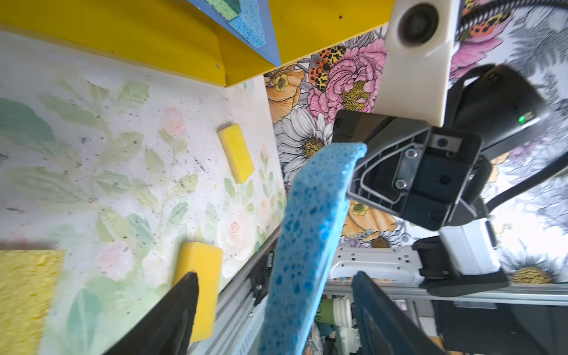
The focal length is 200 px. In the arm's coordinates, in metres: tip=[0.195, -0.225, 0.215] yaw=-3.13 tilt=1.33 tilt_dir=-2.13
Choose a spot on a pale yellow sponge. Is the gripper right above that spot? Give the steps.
Pale yellow sponge: at (40, 276)
Where the gripper would land: (59, 288)
Error right in the image ~ -0.014 m
Error up in the image ~ 0.007 m
Image right, in the arm's axes = (cos(yaw), sin(yaw)) = (cos(-3.13), sin(-3.13)) = (-1.000, -0.012)
Image up, in the arm's axes = (-sin(yaw), cos(yaw)) = (0.012, -1.000)
Move = error right * image right + error up * image up = -0.014 * (-1.000, -0.012) + 0.007 * (0.012, -1.000) = (0.014, -0.007) m
Goal = tip + move = (0.195, -0.225) + (0.014, -0.007) = (0.209, -0.232) m
Distance to move = sqrt(0.014**2 + (-0.007)**2) = 0.016 m
Lined up (within 0.02 m)? 0.016 < 0.02, so yes
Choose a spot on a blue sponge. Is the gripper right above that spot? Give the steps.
Blue sponge: at (247, 22)
Where the gripper would land: (59, 288)
Error right in the image ~ 0.009 m
Error up in the image ~ 0.260 m
Image right, in the arm's axes = (cos(yaw), sin(yaw)) = (cos(-3.13), sin(-3.13)) = (-1.000, -0.012)
Image up, in the arm's axes = (-sin(yaw), cos(yaw)) = (0.012, -1.000)
Move = error right * image right + error up * image up = 0.009 * (-1.000, -0.012) + 0.260 * (0.012, -1.000) = (-0.006, -0.260) m
Goal = tip + move = (0.195, -0.225) + (-0.006, -0.260) = (0.189, -0.485) m
Distance to move = sqrt((-0.006)**2 + (-0.260)**2) = 0.260 m
Lined up (within 0.02 m)? 0.260 >= 0.02, so no
